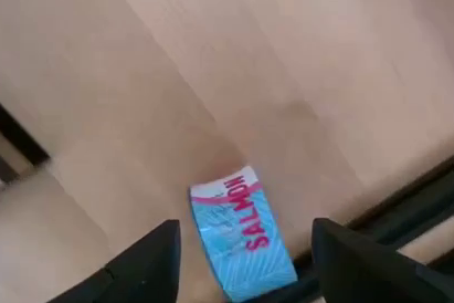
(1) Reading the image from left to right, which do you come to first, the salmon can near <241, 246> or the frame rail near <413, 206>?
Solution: the salmon can
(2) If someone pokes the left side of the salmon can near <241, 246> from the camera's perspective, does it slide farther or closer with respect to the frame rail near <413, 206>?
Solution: closer
